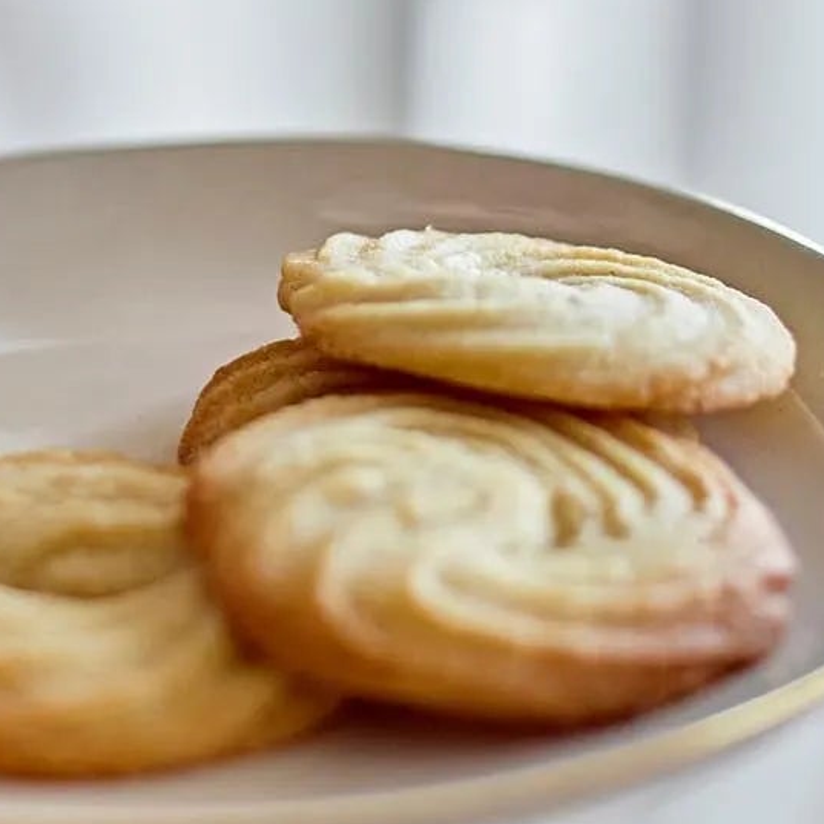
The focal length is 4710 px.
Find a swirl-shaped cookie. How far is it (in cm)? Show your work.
Position in the image: (491, 553)
Edges: (191, 516), (786, 589)
Span in pixels = sqrt((786 - 191)^2 + (589 - 516)^2) = 599 px
Actual span: about 5.5 cm
Distance from the camera = focal length * actual span / span in pixels = 4710 * 5.5 / 599 = 43.2 cm
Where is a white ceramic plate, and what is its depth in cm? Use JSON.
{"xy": [117, 359], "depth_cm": 48.2}
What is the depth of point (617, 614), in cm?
42.1
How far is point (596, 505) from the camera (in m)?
0.440
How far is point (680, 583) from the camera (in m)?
0.425
